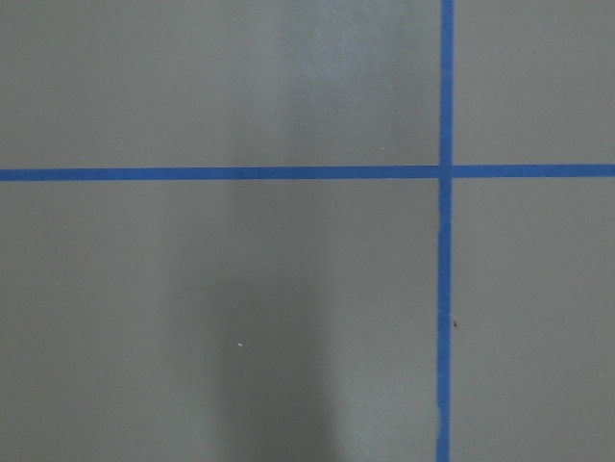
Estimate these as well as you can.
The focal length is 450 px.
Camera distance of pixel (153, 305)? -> 36.1 centimeters
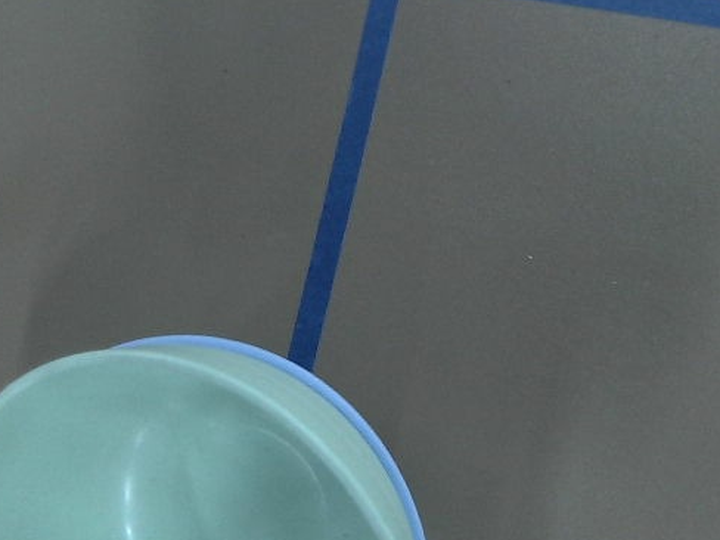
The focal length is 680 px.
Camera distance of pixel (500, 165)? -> 23.6 centimeters
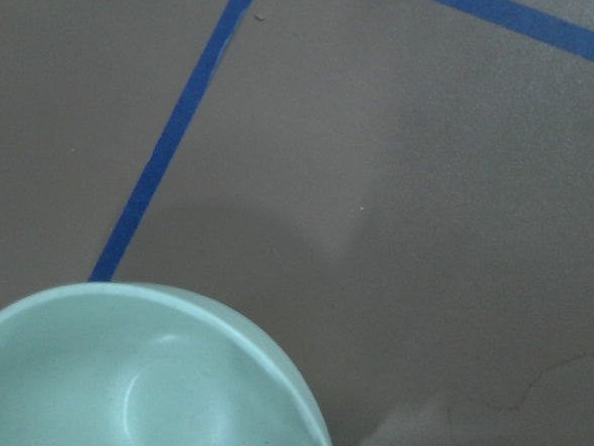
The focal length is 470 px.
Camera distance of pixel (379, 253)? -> 18.3 centimeters
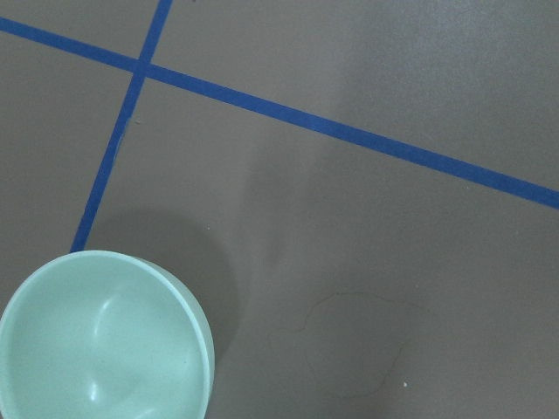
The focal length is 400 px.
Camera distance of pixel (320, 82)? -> 26.7 centimeters
